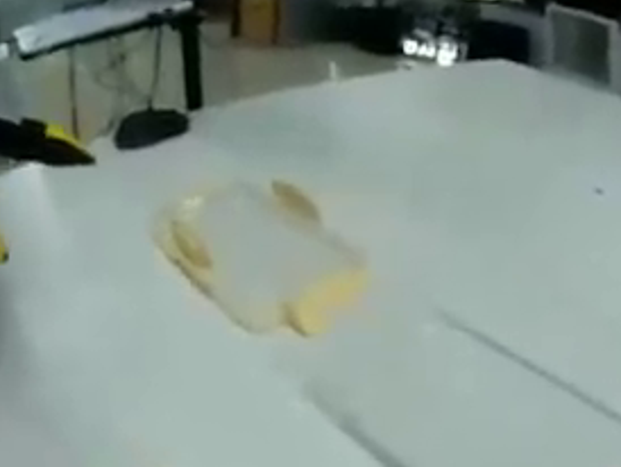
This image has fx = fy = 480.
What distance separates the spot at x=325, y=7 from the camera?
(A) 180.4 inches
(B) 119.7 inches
A
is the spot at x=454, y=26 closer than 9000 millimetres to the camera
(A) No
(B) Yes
B
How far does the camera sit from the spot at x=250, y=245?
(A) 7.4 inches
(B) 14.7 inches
B
